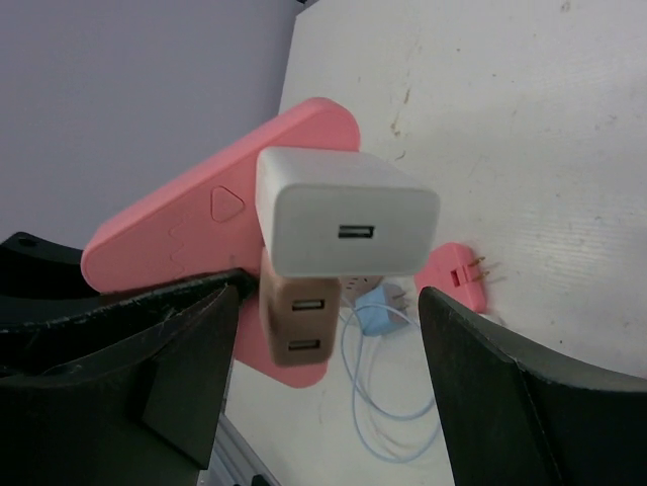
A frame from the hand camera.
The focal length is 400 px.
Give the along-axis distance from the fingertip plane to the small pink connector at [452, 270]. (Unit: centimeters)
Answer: Approximately 12 centimeters
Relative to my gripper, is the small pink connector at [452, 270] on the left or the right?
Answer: Right
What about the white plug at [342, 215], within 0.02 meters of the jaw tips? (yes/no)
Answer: No
